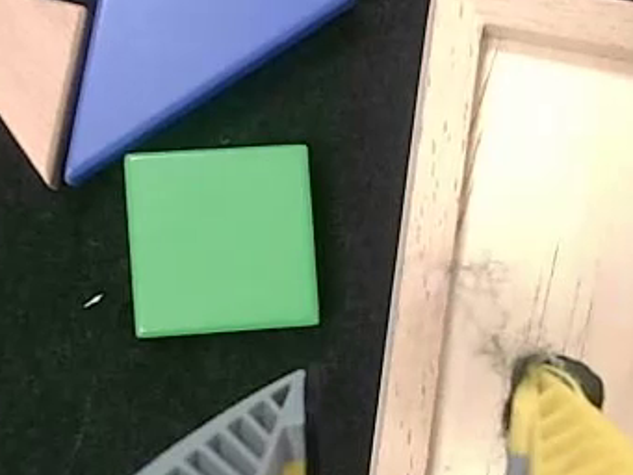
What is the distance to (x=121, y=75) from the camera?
16.4 cm

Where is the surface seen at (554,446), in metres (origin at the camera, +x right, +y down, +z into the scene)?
(0.035, 0.031, 0.123)

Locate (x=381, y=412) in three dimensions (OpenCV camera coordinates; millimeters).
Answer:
(13, 35, 167)

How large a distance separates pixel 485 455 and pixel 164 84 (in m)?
0.097

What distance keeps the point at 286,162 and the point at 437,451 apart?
0.214 feet

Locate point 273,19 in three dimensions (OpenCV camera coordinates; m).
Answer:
(-0.008, -0.042, 0.165)

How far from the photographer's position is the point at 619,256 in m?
0.170

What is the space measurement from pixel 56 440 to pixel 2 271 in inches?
1.36

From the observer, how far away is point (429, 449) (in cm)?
16.8

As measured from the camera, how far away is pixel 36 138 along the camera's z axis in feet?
0.542

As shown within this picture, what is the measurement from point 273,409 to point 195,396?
51 mm

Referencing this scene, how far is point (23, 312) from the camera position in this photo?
0.549ft

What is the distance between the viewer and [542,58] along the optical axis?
6.74 inches

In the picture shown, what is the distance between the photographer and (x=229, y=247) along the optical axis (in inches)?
6.39

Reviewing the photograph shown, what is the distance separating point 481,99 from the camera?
0.171 m

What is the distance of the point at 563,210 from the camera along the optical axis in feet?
0.558

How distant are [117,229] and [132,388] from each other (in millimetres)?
32

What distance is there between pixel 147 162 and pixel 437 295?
0.202 feet
